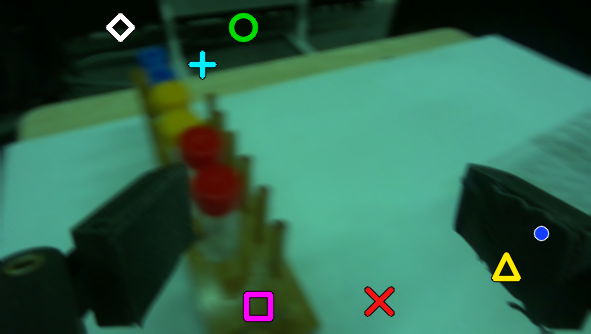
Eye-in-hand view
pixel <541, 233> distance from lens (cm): 6.2
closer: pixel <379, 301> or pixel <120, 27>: pixel <379, 301>
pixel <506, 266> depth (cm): 7.3
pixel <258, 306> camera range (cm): 20.3
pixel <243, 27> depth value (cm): 203.8
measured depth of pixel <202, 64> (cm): 165.4
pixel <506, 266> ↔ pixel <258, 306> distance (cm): 16.6
